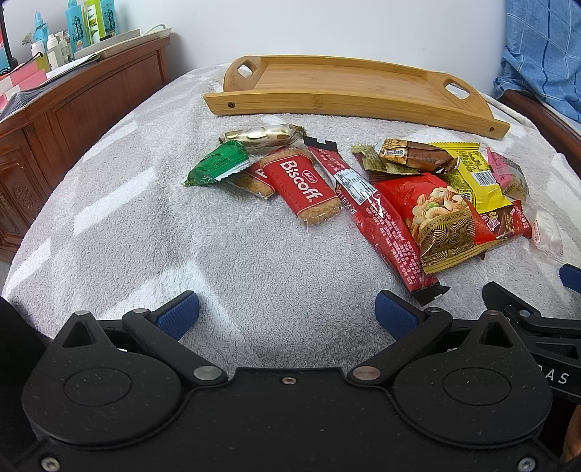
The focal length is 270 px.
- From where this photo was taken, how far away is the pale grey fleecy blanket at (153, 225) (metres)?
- 0.18m
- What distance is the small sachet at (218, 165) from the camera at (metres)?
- 0.16m
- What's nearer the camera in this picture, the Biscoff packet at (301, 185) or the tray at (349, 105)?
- the Biscoff packet
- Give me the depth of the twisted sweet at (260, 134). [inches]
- 8in
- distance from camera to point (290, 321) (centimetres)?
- 14cm
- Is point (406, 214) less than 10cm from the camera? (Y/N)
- N
